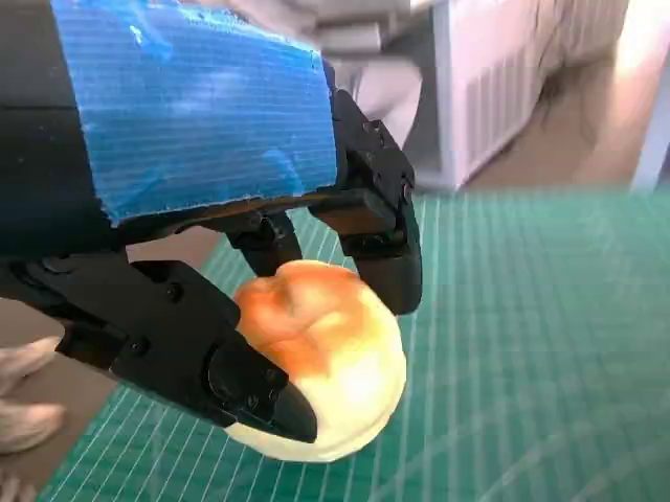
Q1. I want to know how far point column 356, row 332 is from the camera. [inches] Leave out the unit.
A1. 4.5

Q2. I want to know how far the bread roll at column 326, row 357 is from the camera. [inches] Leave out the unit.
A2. 4.3

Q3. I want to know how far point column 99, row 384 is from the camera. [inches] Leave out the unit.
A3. 33.5

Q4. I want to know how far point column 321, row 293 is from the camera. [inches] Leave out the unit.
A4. 4.8

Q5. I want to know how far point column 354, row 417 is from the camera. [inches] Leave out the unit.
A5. 4.5

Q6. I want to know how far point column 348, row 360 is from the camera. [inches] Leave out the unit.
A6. 4.3

